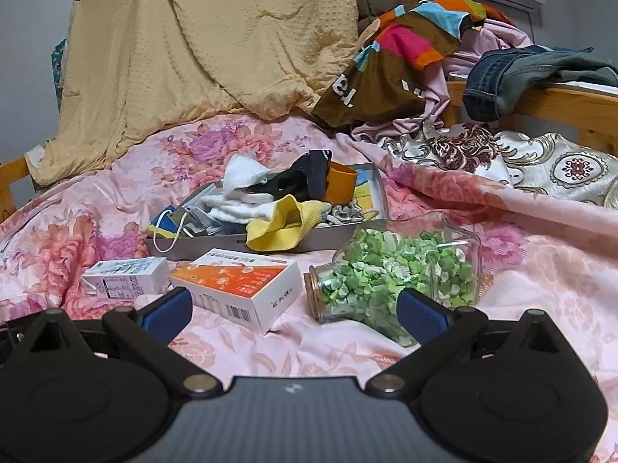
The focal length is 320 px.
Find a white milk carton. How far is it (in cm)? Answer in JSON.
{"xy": [126, 278], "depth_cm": 34.0}
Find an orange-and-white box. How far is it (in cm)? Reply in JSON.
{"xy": [243, 286], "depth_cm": 29.1}
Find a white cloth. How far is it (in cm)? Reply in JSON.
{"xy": [243, 172], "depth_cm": 44.2}
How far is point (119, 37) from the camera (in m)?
1.005
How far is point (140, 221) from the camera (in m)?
0.552
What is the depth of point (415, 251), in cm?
29.1
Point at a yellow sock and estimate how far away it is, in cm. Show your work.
Pixel: (282, 226)
Endpoints: (274, 206), (300, 241)
Apparent size = sqrt((300 - 274)^2 + (241 - 206)^2) = 44 px
Real size: about 5.2 cm
Depth = focal length * real size / apparent size = 320 * 5.2 / 44 = 37.8 cm
